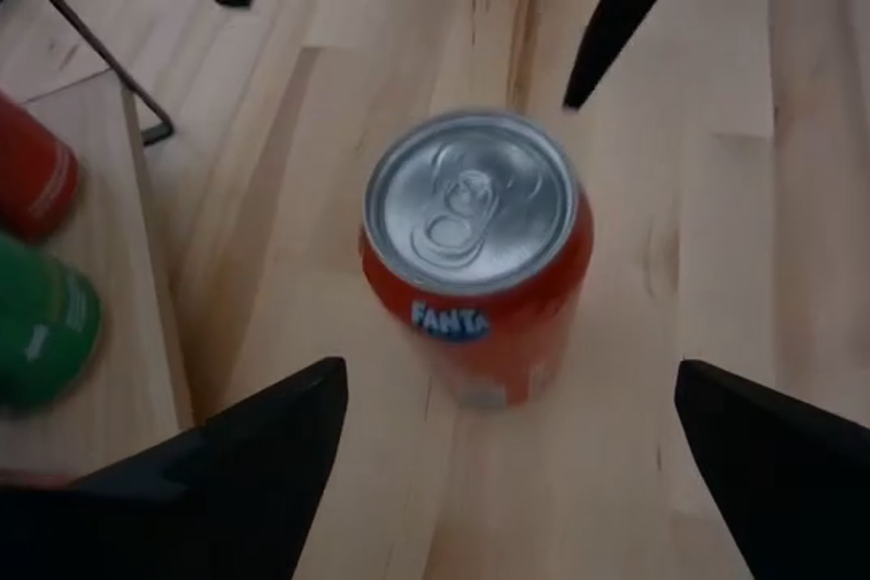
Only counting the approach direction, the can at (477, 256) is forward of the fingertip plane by 3 centimetres.
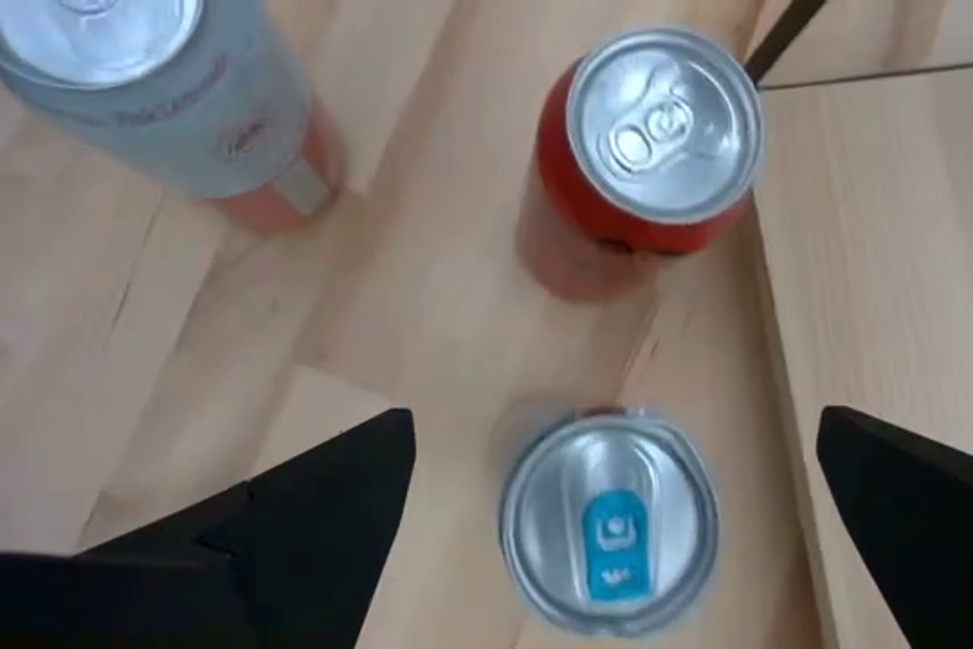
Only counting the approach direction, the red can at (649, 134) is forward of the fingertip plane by 6 centimetres.
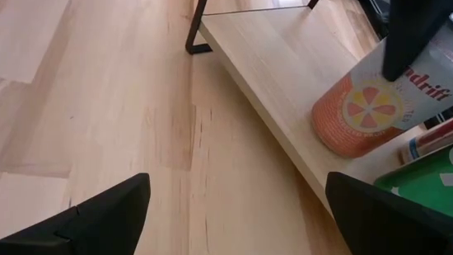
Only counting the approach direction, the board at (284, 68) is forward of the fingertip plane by 20 centimetres.
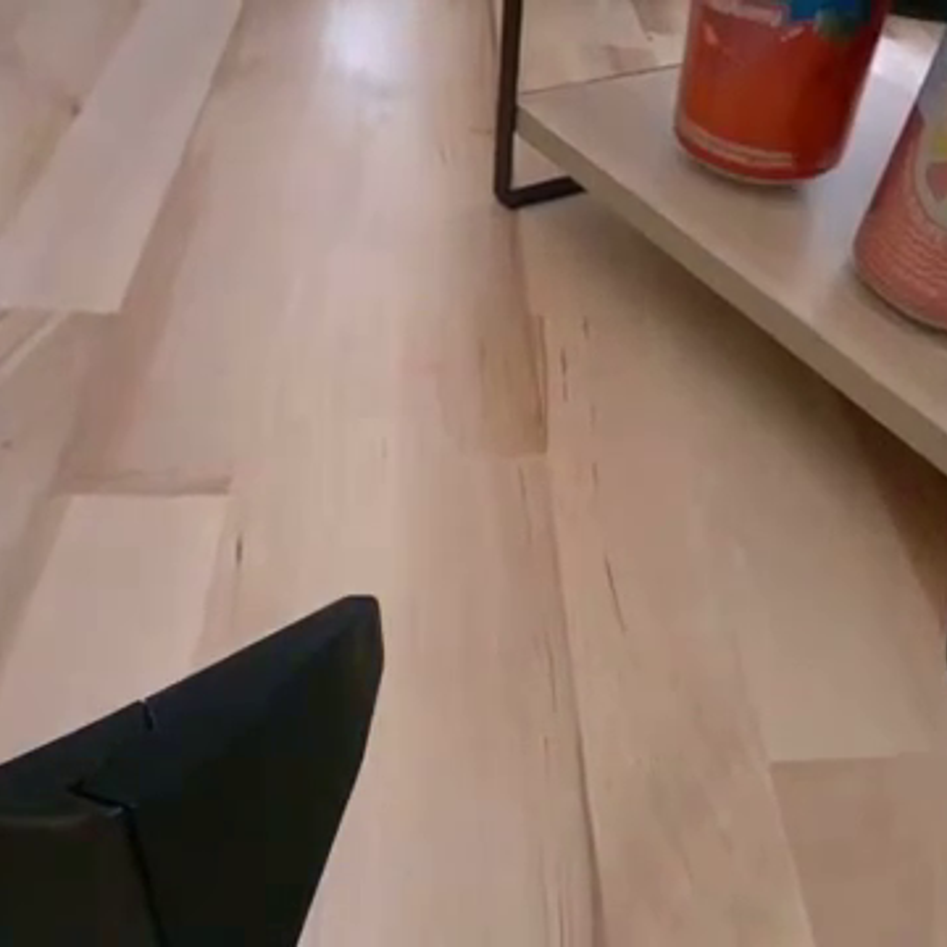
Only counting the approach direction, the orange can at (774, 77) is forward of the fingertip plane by 22 centimetres.
